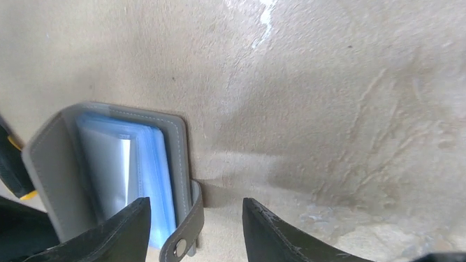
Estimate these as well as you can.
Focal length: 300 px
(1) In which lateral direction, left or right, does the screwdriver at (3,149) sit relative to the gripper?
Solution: left
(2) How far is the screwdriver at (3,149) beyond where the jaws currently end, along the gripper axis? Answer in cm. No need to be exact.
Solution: 11
